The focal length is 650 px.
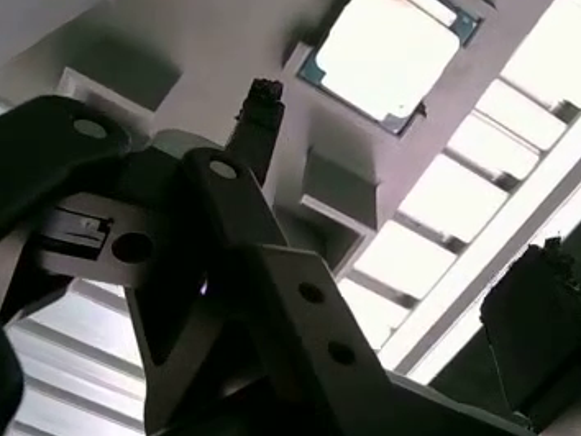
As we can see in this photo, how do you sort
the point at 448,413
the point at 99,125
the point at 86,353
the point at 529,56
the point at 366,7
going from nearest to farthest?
1. the point at 448,413
2. the point at 99,125
3. the point at 366,7
4. the point at 529,56
5. the point at 86,353

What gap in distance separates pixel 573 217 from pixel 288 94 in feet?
0.469

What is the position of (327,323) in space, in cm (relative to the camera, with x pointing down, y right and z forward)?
(1.3, 0.5, 8.3)

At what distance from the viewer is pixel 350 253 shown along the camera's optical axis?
25.9cm

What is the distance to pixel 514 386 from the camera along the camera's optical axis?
125 millimetres

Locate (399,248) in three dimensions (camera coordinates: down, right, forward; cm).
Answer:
(1.5, 5.3, 31.1)

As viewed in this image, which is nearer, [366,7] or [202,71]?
[366,7]

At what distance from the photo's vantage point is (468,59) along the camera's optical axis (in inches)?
9.99

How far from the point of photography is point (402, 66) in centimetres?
24.4

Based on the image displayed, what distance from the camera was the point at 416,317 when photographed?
0.331 meters

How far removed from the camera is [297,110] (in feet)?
0.896

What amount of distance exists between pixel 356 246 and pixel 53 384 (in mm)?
217

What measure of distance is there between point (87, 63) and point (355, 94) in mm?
98

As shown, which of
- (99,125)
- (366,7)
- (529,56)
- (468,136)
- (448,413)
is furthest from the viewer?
(468,136)

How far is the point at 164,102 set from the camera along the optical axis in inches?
10.93

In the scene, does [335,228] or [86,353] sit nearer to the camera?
[335,228]

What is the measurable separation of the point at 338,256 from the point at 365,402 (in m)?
0.195

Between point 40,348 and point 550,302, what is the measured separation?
0.306 metres

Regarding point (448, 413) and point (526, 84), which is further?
point (526, 84)

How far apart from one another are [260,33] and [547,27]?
11.3 cm

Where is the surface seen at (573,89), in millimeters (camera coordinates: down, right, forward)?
(-54, 118, 263)

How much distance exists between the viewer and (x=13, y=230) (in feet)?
0.280

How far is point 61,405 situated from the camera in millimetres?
386
